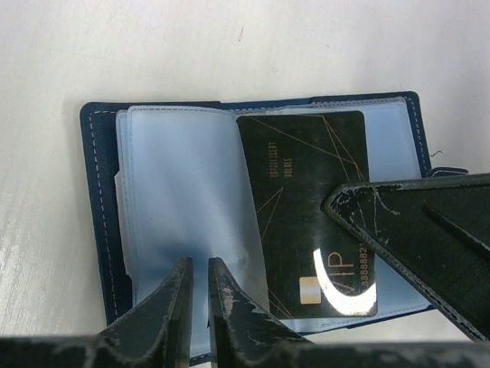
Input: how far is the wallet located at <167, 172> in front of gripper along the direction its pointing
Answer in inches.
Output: 1.0 inches
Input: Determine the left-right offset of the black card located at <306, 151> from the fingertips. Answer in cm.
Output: right 4.3 centimetres
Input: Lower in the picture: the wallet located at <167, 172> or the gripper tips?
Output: the gripper tips
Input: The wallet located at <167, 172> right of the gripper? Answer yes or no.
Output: no
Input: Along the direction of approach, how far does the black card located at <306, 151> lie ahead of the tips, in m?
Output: 0.040 metres
